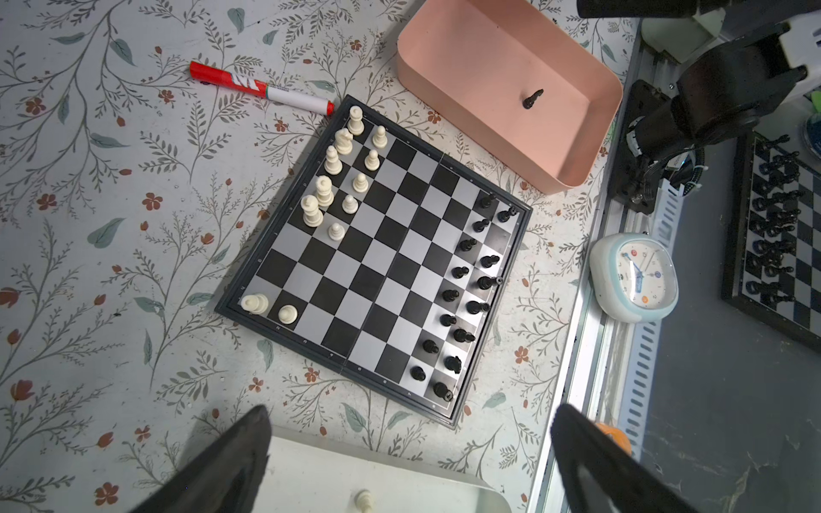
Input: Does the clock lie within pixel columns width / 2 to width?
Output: Yes
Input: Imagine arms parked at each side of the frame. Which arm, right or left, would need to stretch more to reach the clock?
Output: Left
